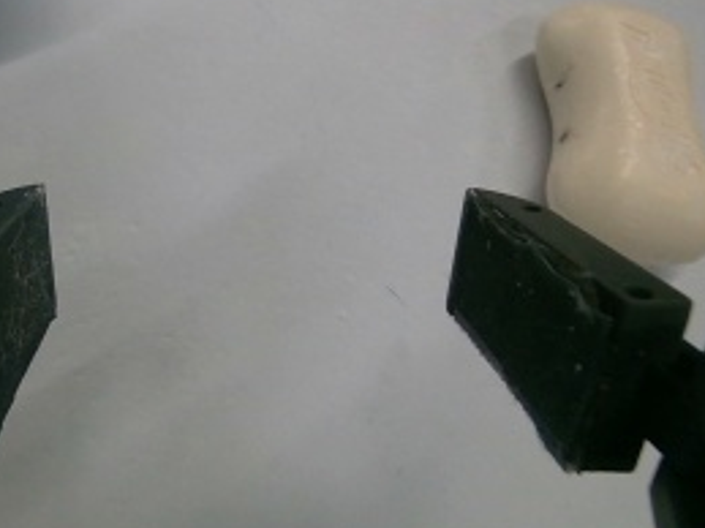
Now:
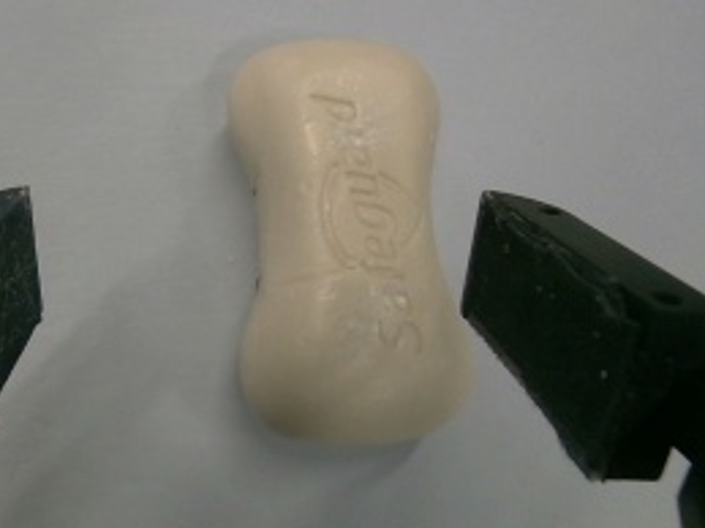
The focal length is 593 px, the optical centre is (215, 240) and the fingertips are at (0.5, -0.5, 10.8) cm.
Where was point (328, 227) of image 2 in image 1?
[636, 96]
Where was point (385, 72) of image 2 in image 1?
[664, 23]
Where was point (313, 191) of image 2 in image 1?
[624, 75]
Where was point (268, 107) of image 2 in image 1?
[588, 26]
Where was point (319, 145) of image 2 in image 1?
[628, 50]
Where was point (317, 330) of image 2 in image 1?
[630, 152]
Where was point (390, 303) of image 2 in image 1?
[678, 148]
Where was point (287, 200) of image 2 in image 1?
[603, 78]
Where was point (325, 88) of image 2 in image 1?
[629, 21]
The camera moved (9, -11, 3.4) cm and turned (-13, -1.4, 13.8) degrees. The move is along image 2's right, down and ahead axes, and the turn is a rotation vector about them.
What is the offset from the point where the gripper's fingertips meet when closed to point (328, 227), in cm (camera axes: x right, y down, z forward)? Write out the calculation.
In image 1: (636, 96)
Lens distortion: small
With the camera's turn undone = (636, 96) rotated by (13, 1.4, -13.8) degrees = (636, -176)
Disparity in y = -176 - 227 = -403 px
Pixels from centre = -176 - 240 = -416 px
Depth = (focal length · move down - pixels from centre · move ahead) / disparity = (593 · (-11) - (-416) · 3.4) / (-403) = (-6523 - (-1414.4)) / (-403) = -5108.6 / (-403) = 12.7 cm
Right of the camera = (x - centre x) · depth / focal length = (328 - 215) · 12.7 / 593 = 2.4 cm
Down from the camera = (y - centre y) · depth / focal length = (227 - 240) · 12.7 / 593 = -0.3 cm
From the fingertips = (right, down, depth) - fingertips = (2.4, -0.3, 12.7) - (0.5, -0.5, 10.8) = (1.9, 0.2, 1.9) cm
Between the fingers? no
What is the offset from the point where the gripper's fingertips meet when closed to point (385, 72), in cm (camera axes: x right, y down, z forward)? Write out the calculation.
In image 1: (664, 23)
Lens distortion: small
With the camera's turn undone = (664, 23) rotated by (13, 1.4, -13.8) degrees = (662, -279)
Disparity in y = -279 - 72 = -351 px
Pixels from centre = -279 - 240 = -519 px
Depth = (focal length · move down - pixels from centre · move ahead) / disparity = (593 · (-11) - (-519) · 3.4) / (-351) = (-6523 - (-1764.6)) / (-351) = -4758.4 / (-351) = 13.6 cm
Right of the camera = (x - centre x) · depth / focal length = (385 - 215) · 13.6 / 593 = 3.9 cm
Down from the camera = (y - centre y) · depth / focal length = (72 - 240) · 13.6 / 593 = -3.9 cm
From the fingertips = (right, down, depth) - fingertips = (3.9, -3.9, 13.6) - (0.5, -0.5, 10.8) = (3.4, -3.4, 2.8) cm
Between the fingers? no
